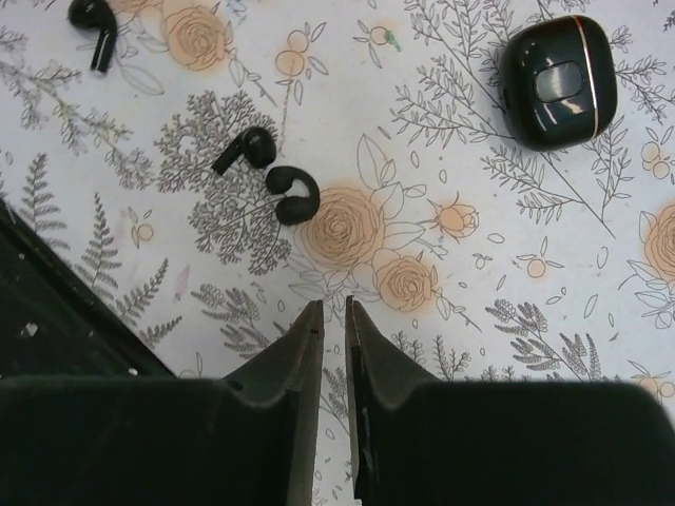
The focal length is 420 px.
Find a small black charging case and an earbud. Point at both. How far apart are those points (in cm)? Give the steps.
Small black charging case: at (556, 69), depth ~ 16.8 cm
Earbud: at (254, 142), depth ~ 17.8 cm
Offset in the image plane ~ 12.8 cm
Depth offset = 17.8 - 16.8 = 1.0 cm
Distance = sqrt(offset in the image plane**2 + depth offset**2) = sqrt(12.8**2 + 1.0**2) = 12.8 cm
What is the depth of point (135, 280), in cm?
19.5
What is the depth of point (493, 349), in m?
0.206
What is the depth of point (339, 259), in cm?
19.7
